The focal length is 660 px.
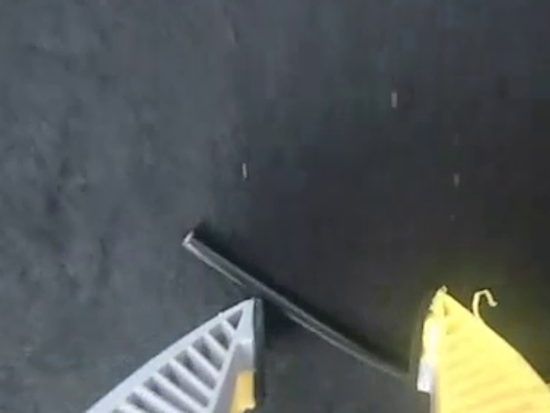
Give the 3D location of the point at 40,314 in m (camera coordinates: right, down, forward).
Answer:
(-0.047, 0.022, 0.136)

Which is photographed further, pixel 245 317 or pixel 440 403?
pixel 245 317

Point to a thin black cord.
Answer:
[294, 314]

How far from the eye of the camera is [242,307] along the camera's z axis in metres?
0.121

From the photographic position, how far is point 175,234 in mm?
128

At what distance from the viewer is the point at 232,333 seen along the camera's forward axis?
0.115 m

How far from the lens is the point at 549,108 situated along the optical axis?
11.3 centimetres

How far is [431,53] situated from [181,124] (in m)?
0.046

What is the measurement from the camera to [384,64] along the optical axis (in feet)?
0.372

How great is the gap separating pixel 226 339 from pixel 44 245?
4.1cm

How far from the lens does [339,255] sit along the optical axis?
12.6cm

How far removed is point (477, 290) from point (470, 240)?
1.1 centimetres

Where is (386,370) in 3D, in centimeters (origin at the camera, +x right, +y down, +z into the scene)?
(2.3, 3.3, 13.2)

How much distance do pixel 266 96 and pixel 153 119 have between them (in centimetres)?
2.1

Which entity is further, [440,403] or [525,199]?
[525,199]

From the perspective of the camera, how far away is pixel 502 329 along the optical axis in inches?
5.04

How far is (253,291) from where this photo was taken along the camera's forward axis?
12.9 centimetres
